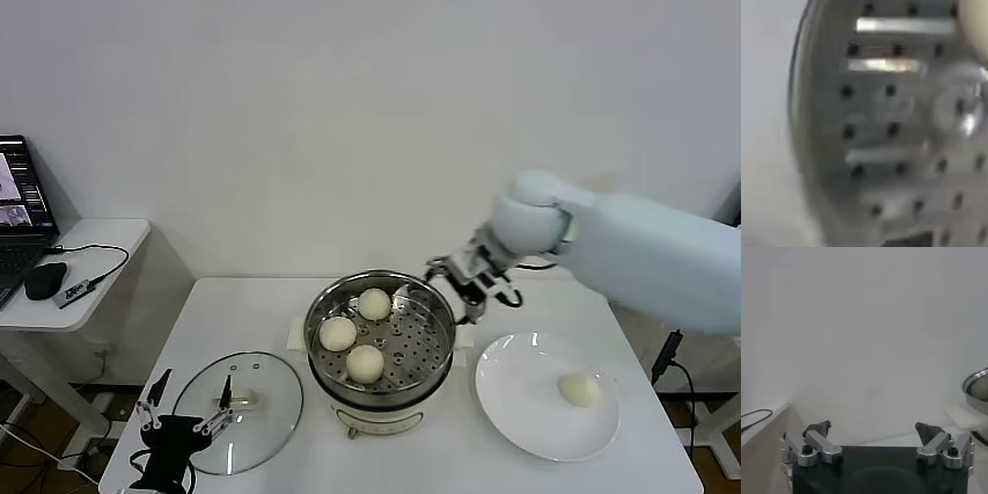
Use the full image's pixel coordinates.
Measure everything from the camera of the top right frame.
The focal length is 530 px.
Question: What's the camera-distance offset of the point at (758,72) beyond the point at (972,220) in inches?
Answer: 5.0 in more distance.

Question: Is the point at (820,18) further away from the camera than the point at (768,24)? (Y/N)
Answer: N

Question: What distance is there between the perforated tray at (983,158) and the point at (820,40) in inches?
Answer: Approximately 4.6 in.

